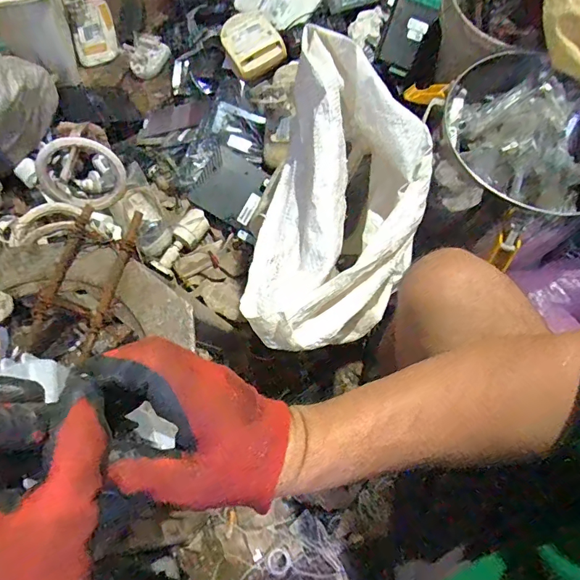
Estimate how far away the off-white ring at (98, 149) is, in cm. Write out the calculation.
Edges: (35, 173), (126, 173)
Physical size ≈ 19.5 cm
Apparent size = 126 − 35 = 91 px
Focal length ≈ 410 px
Distance = focal length × physical size / apparent size = 410 × 19.5 / 91 = 87.9 cm
